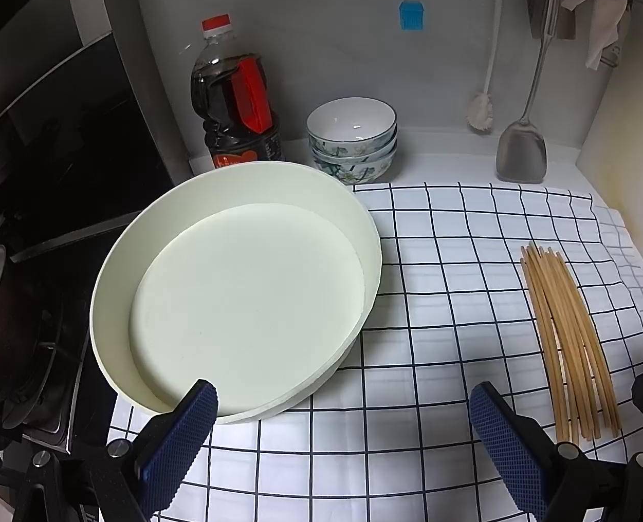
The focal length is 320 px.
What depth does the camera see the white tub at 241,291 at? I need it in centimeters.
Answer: ~31.1 cm
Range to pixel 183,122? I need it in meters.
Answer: ~0.430 m
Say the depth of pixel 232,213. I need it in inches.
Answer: ~15.1 in
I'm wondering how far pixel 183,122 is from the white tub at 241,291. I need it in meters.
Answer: ~0.310 m
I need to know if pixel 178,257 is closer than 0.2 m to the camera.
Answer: no
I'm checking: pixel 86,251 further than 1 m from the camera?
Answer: no
